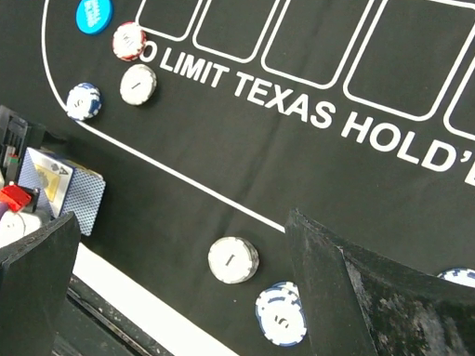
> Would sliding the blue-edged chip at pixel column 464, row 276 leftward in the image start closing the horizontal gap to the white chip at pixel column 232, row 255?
Yes.
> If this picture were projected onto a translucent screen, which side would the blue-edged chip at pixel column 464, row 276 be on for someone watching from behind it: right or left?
Left.
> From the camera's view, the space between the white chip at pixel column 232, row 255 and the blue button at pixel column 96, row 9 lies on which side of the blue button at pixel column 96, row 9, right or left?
Right.
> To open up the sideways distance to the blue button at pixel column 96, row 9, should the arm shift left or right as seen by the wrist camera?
Right.
